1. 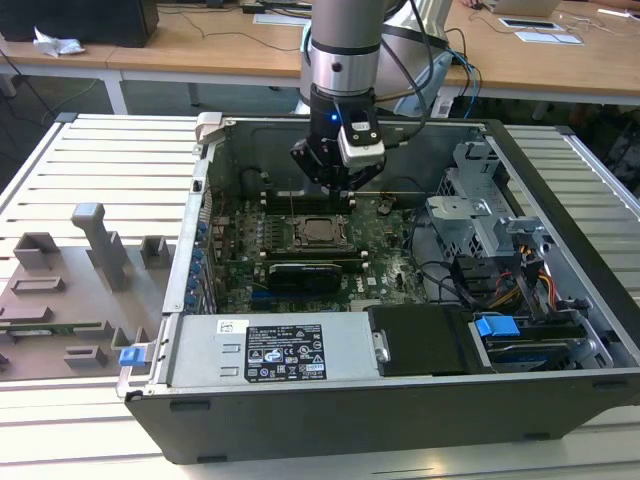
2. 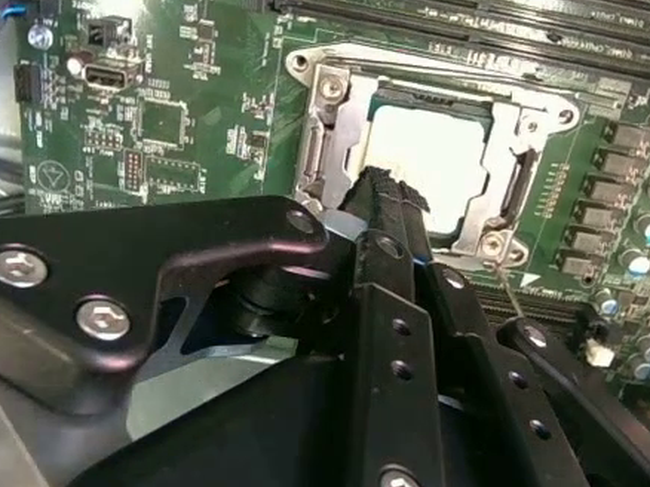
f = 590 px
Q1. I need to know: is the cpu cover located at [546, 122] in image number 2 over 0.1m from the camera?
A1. Yes

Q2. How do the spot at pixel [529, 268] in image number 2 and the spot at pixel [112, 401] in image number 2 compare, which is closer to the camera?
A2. The spot at pixel [112, 401] in image number 2

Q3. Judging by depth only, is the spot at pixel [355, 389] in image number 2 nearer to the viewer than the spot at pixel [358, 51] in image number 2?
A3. Yes

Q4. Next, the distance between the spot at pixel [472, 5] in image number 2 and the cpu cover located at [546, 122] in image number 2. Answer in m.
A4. 0.047m

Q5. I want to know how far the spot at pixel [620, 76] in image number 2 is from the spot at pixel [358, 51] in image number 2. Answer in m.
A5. 0.089m

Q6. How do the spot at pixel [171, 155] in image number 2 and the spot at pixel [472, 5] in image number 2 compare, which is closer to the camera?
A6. The spot at pixel [472, 5] in image number 2

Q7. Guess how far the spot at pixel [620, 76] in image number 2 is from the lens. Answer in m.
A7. 0.193m

